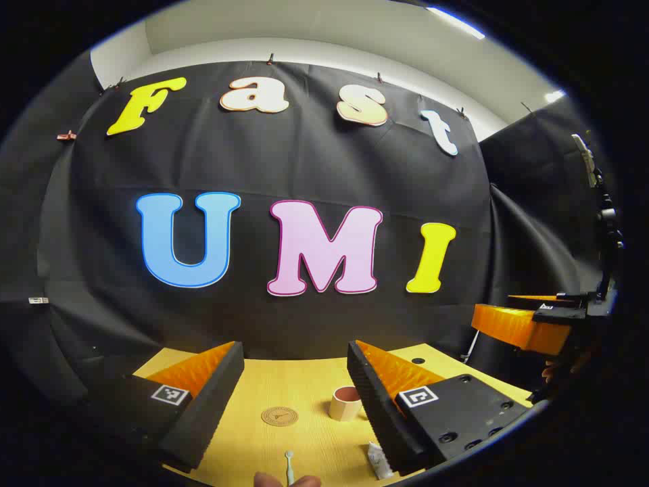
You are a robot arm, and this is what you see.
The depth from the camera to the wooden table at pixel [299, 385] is 52.9 centimeters.
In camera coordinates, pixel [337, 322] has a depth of 66.9 centimeters.
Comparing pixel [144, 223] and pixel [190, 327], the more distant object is pixel [190, 327].
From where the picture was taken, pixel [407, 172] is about 68.5 centimeters away.
